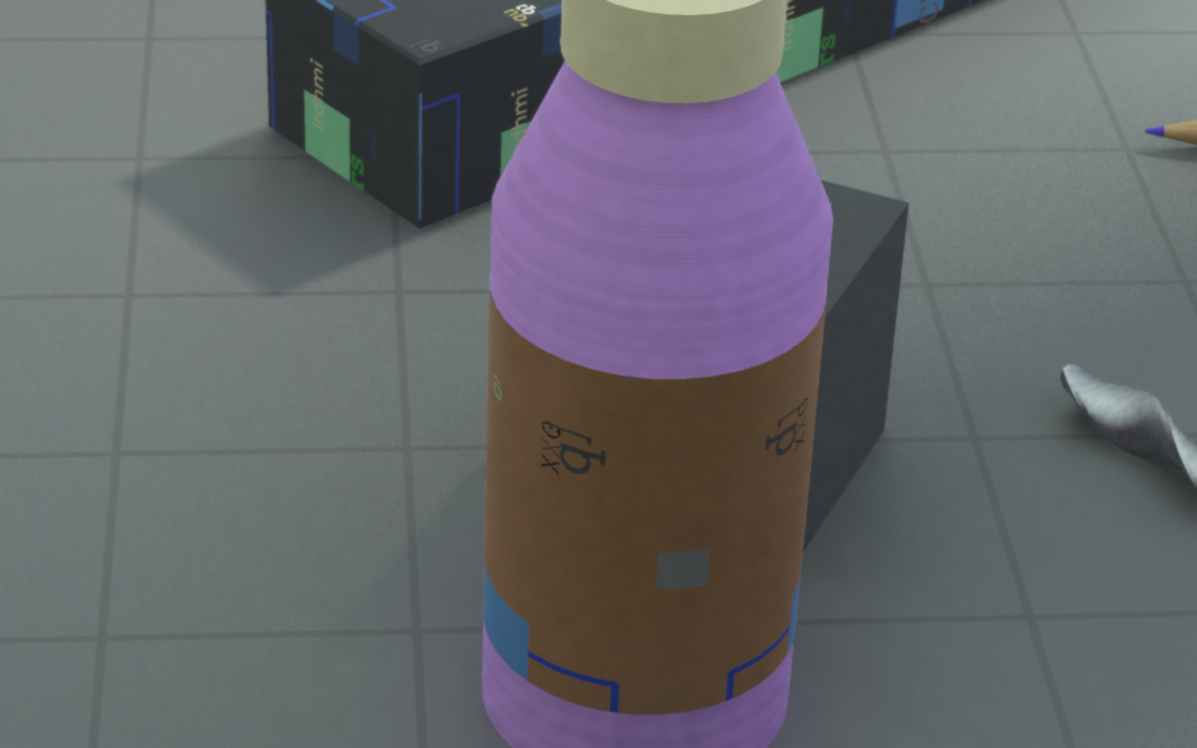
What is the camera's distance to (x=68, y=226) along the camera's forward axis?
1.928ft

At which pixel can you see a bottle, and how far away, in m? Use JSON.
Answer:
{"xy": [652, 385], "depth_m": 0.421}

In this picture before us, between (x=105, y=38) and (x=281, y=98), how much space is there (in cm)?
5.7

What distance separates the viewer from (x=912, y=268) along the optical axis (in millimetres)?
586

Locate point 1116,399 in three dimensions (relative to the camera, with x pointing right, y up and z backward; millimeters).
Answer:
(90, -4, -539)

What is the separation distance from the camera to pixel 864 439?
1.741 ft

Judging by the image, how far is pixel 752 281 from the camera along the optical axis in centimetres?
41.6

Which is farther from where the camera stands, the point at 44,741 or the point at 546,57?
the point at 546,57

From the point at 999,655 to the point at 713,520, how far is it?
7.7 centimetres

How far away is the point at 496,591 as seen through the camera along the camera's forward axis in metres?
0.459

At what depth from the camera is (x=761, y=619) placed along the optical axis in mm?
453

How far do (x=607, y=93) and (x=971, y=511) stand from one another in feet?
0.465

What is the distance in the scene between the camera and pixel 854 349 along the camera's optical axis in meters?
0.508

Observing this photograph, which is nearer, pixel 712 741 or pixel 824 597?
pixel 712 741

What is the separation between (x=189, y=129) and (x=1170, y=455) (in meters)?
0.210

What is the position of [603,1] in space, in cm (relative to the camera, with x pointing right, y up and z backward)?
(0.1, 4.8, -40.2)

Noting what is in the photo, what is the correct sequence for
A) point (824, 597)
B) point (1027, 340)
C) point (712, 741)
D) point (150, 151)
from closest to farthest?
point (712, 741), point (824, 597), point (1027, 340), point (150, 151)

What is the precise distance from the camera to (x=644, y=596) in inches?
17.38
